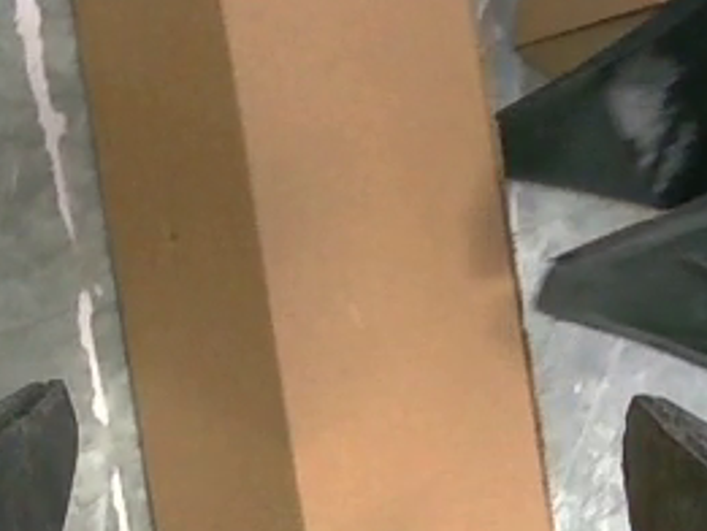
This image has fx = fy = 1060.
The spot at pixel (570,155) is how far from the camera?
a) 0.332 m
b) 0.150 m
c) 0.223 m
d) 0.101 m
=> a
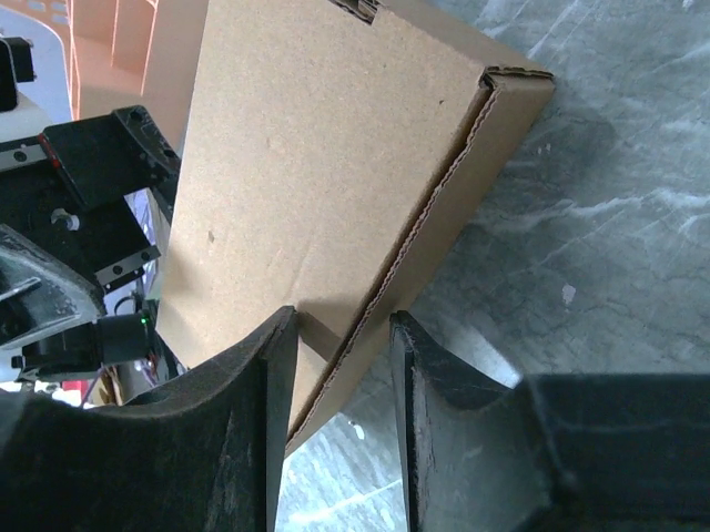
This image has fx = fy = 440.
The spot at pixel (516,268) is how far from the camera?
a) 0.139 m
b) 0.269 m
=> a
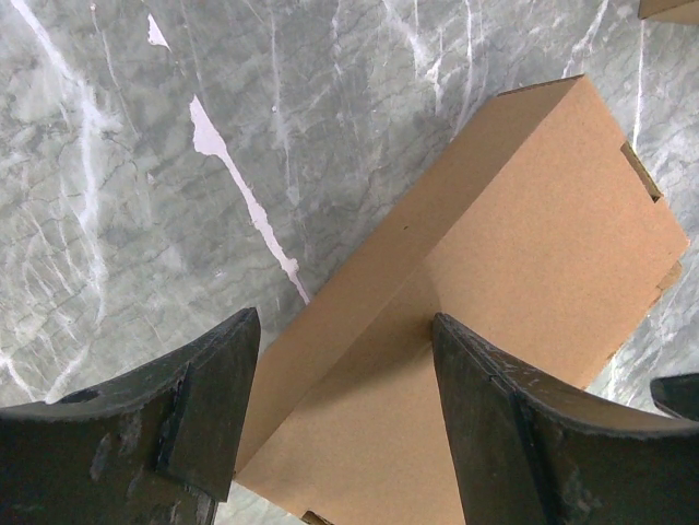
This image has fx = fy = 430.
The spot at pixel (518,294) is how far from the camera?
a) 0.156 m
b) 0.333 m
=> a
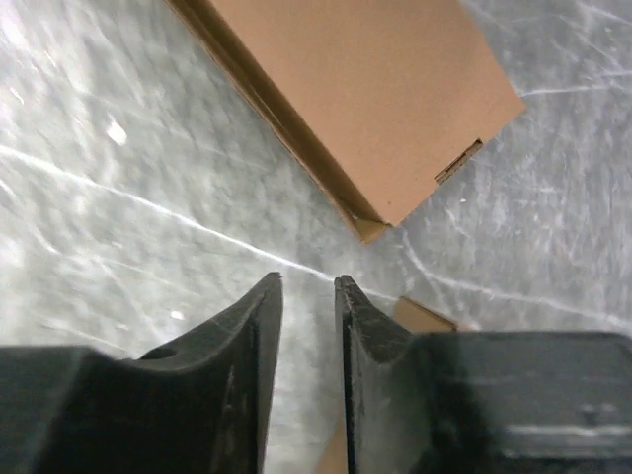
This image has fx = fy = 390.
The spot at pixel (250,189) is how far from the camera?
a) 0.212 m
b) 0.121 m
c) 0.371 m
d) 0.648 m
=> a
